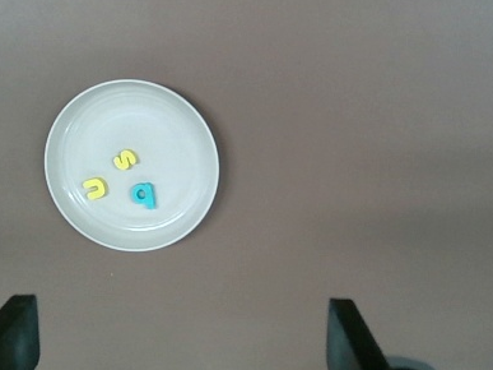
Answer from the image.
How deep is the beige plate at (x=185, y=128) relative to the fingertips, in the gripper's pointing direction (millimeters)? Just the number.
399
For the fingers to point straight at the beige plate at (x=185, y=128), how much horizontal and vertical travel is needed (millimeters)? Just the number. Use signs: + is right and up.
-24, 15
